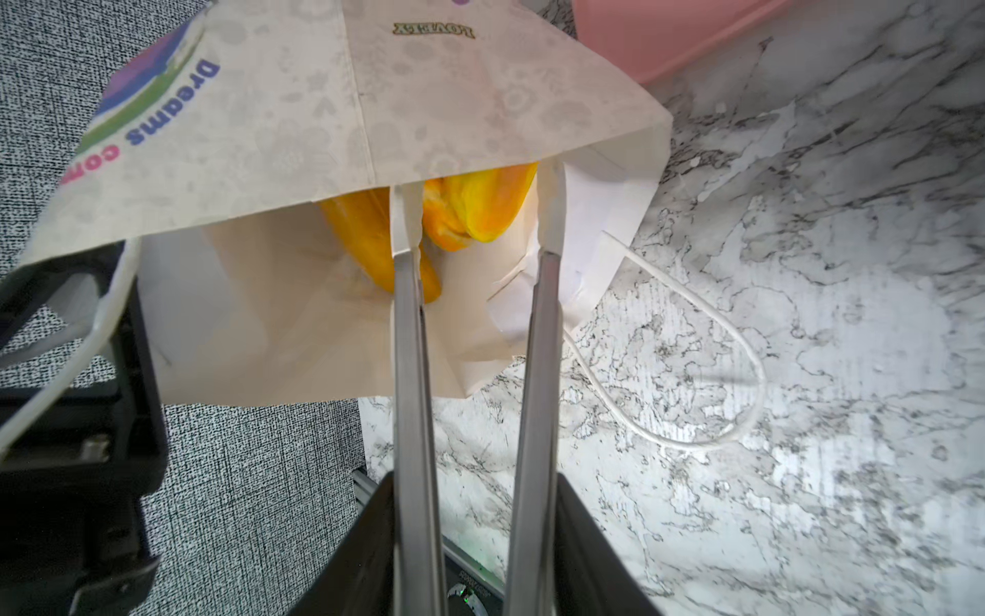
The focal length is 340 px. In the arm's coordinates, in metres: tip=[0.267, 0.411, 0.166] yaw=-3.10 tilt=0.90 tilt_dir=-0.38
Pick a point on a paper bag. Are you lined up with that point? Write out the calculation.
Paper bag: at (295, 103)
Spot straight below the gripper: (678, 365)
Offset right in the image ≈ -0.050 m
Offset up in the image ≈ 0.101 m
Image right, in the arm's axes = (cos(yaw), sin(yaw)) = (cos(-3.10), sin(-3.10)) = (-0.999, -0.042)
Image up, in the arm's axes = (-sin(yaw), cos(yaw)) = (0.042, -0.999)
Move = offset right × image right + offset up × image up = -0.050 × (-0.999, -0.042) + 0.101 × (0.042, -0.999) = (0.054, -0.099) m
Goal = tip + move = (0.267, 0.411) + (0.054, -0.099) = (0.321, 0.312) m
Distance to move = √(0.054² + (-0.099)²) = 0.113 m
Lined up (within 0.02 m)? 0.113 ≥ 0.02, so no
